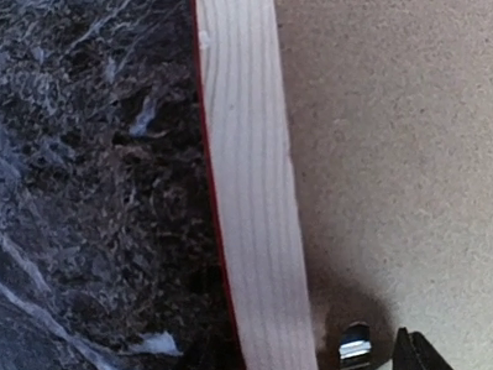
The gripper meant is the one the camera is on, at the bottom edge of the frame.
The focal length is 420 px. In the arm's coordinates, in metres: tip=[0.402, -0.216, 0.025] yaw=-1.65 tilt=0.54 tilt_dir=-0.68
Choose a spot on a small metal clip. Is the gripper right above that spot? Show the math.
Small metal clip: pixel (351, 350)
Where the gripper would land: (309, 355)
Gap right in the image ~ 0.010 m
Gap up in the image ~ 0.000 m
Image right, in the arm's axes = (cos(yaw), sin(yaw)) = (cos(-1.65), sin(-1.65)) = (-0.079, -0.997)
Image up, in the arm's axes = (-sin(yaw), cos(yaw)) = (0.997, -0.079)
Move = gap right * image right + gap up * image up = 0.010 * (-0.079, -0.997) + 0.000 * (0.997, -0.079) = (-0.001, -0.010) m
Target = tip + move = (0.402, -0.216) + (-0.001, -0.010) = (0.401, -0.226) m
Distance to move = sqrt((-0.001)**2 + (-0.010)**2) = 0.010 m
Lined up (within 0.02 m)? 0.010 < 0.02, so yes
